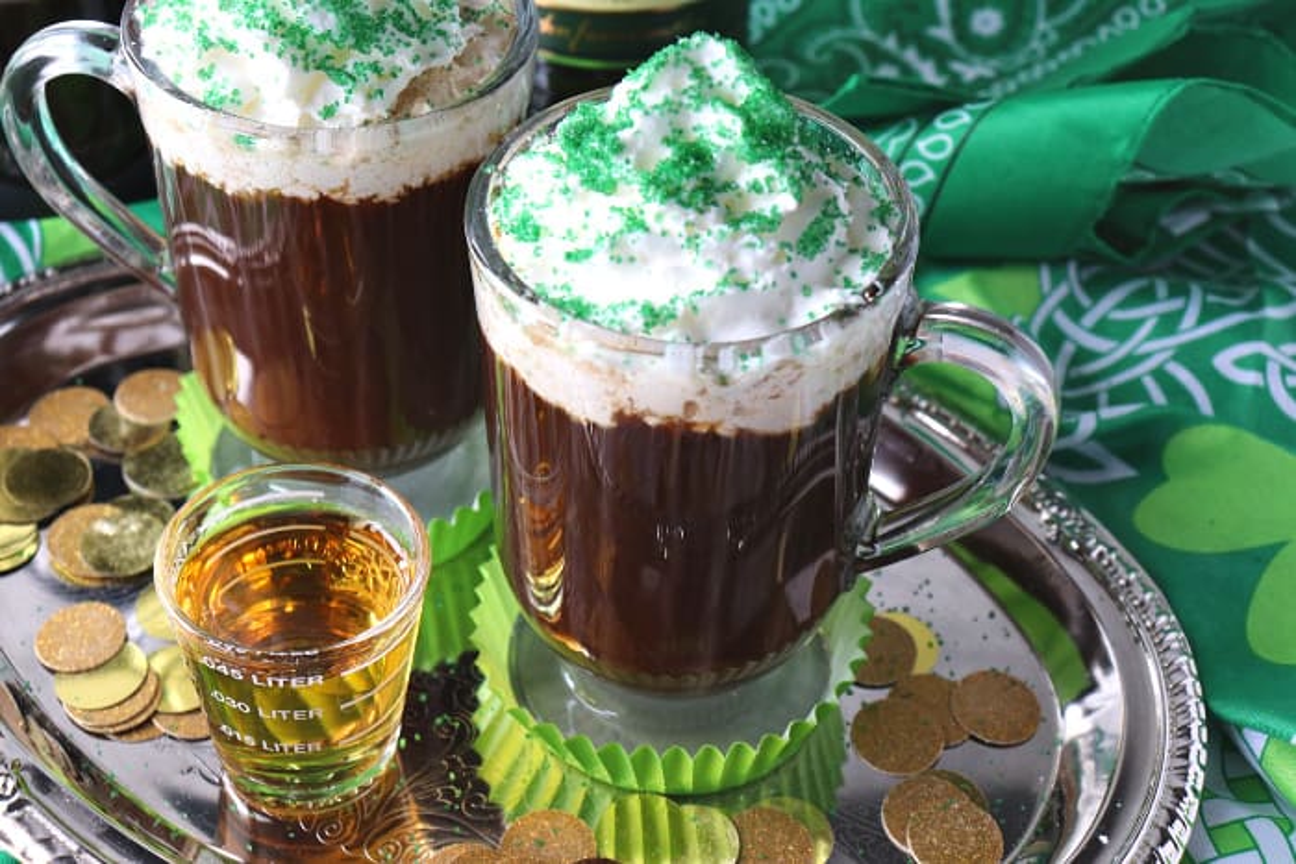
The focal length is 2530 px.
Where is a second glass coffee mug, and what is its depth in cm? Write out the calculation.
Pixel: (722, 457)
Opposite edges: (500, 507), (1050, 385)
Apparent size = √((1050 − 500)² + (507 − 385)²) = 563 px
Physical size ≈ 10.2 cm
Distance from the camera = focal length × physical size / apparent size = 2530 × 10.2 / 563 = 45.8 cm
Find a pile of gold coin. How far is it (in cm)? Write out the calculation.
Pixel: (117, 678)
Opposite edges: (43, 624), (204, 737)
Apparent size = √((204 − 43)² + (737 − 624)²) = 197 px
Physical size ≈ 4.0 cm
Distance from the camera = focal length × physical size / apparent size = 2530 × 4.0 / 197 = 51.4 cm
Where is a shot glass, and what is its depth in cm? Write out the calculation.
Pixel: (299, 624)
Opposite edges: (287, 465), (310, 809)
Apparent size = √((310 − 287)² + (809 − 465)²) = 345 px
Physical size ≈ 6.8 cm
Distance from the camera = focal length × physical size / apparent size = 2530 × 6.8 / 345 = 49.9 cm
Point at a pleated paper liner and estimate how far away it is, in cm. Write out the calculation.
Pixel: (647, 759)
Opposite edges: (480, 703), (839, 715)
Apparent size = √((839 − 480)² + (715 − 703)²) = 359 px
Physical size ≈ 7.1 cm
Distance from the camera = focal length × physical size / apparent size = 2530 × 7.1 / 359 = 50.0 cm
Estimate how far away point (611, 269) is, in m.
0.43
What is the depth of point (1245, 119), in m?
0.61
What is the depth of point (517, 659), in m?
0.52
